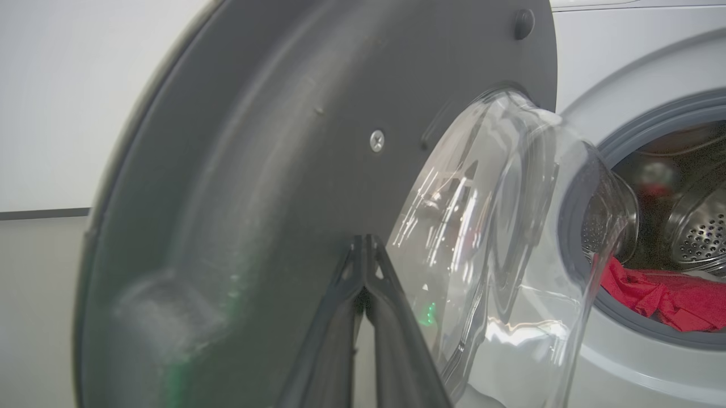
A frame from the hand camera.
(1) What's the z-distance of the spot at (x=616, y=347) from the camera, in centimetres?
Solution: 39.7 centimeters
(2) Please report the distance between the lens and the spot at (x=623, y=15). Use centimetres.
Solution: 28.7 centimeters
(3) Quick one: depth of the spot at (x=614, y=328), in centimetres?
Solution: 39.3 centimeters
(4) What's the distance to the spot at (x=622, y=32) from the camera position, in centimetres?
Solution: 29.2 centimeters
